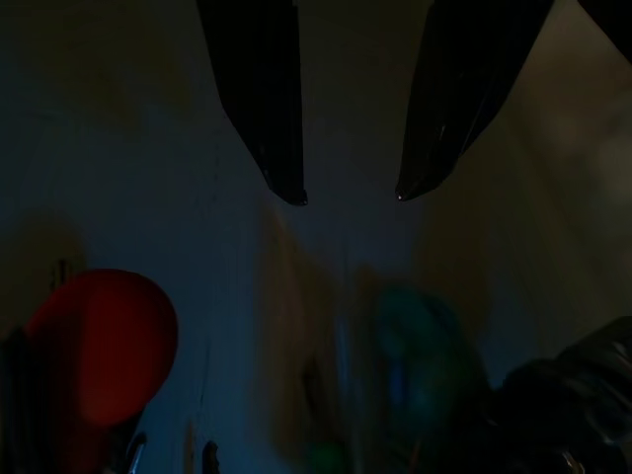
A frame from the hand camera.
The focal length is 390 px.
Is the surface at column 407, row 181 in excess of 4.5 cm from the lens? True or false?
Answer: true
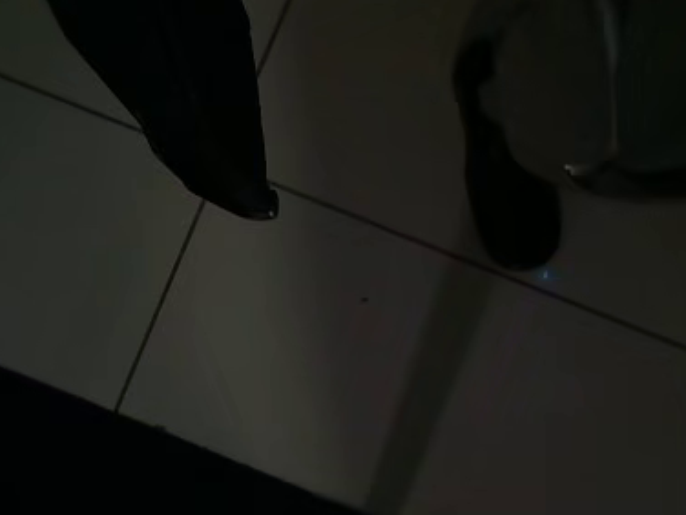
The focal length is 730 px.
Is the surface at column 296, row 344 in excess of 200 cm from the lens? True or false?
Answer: false
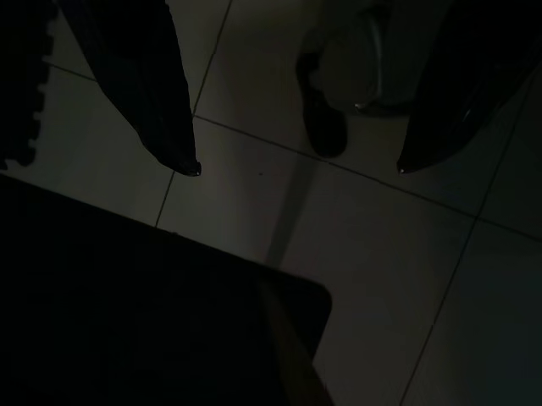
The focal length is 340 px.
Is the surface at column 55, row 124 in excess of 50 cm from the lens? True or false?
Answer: true
